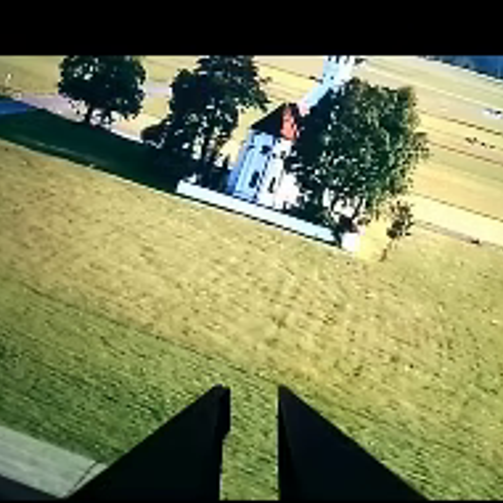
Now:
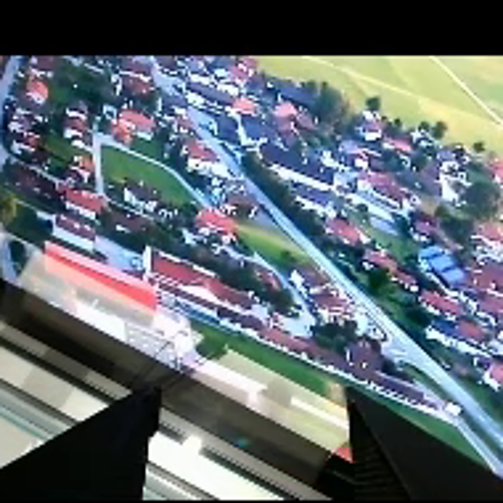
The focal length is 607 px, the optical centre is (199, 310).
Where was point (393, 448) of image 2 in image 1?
on the gripper
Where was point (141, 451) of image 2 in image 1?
on the gripper
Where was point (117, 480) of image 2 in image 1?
on the gripper
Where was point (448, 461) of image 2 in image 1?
on the gripper
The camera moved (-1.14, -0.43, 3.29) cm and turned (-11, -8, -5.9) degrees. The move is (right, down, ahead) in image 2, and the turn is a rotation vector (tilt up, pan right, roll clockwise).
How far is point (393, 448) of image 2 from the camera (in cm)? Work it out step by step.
In image 1: it moves with the camera, so can't triangulate
Depth ≈ 12.6 cm
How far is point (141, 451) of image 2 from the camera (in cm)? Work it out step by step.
In image 1: it moves with the camera, so can't triangulate
Depth ≈ 15.0 cm
